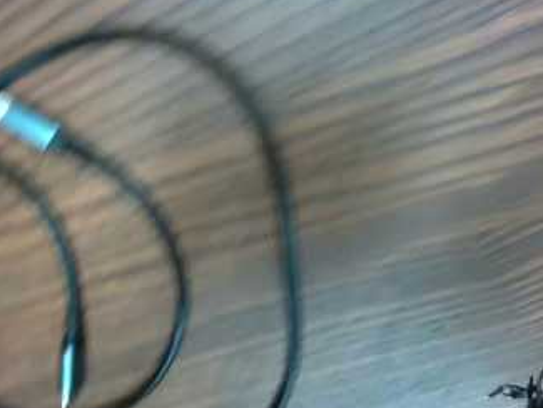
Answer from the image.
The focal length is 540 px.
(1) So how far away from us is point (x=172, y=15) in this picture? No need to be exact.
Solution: 20 cm.
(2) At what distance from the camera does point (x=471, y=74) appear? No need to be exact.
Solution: 20 cm.
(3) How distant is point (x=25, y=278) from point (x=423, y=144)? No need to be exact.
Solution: 17 cm.
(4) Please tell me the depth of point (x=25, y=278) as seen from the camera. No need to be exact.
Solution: 23 cm.
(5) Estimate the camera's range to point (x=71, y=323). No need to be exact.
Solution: 23 cm.
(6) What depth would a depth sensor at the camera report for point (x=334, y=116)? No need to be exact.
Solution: 21 cm.
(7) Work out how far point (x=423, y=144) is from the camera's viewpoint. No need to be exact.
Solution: 21 cm.
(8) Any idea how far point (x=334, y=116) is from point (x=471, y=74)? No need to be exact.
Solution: 5 cm.
